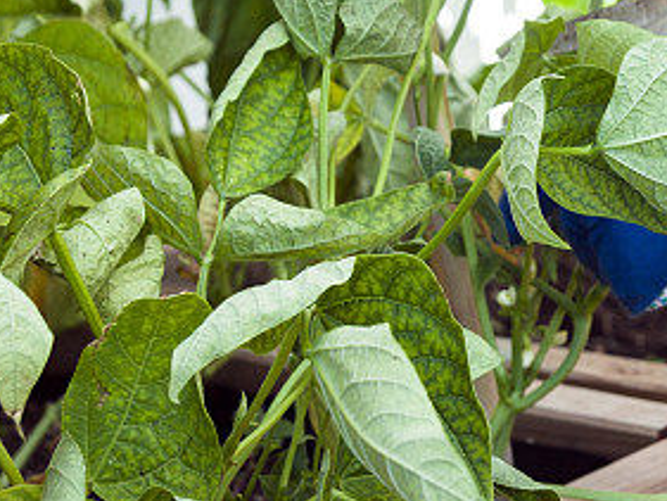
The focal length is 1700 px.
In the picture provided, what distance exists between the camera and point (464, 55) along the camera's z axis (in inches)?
43.0

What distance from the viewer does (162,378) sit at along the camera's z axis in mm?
369

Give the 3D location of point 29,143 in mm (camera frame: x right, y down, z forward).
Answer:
(-70, -25, 404)

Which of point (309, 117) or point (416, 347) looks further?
point (309, 117)

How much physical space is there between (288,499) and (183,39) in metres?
0.21

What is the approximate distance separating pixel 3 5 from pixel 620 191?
0.31 m

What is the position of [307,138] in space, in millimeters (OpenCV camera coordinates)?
(-7, -29, 445)

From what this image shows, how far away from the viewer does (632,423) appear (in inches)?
25.5

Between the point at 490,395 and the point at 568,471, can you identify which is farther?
the point at 568,471

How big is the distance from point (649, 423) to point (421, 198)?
0.27m

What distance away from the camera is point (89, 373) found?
1.21 feet

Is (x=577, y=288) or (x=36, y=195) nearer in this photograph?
(x=36, y=195)

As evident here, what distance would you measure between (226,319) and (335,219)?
0.05 m

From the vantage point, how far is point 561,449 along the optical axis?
69 cm

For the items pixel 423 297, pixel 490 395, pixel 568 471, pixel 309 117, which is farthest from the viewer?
pixel 568 471

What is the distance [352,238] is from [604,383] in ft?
1.12

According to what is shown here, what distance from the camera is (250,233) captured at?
41 centimetres

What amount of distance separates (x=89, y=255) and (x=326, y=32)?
0.30 feet

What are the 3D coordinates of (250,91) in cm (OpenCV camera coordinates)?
(-2, -4, 45)

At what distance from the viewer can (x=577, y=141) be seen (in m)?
0.44

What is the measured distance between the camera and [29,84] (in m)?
0.40

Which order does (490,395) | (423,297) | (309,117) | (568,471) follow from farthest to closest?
(568,471), (490,395), (309,117), (423,297)

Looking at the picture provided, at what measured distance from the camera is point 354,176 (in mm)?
722
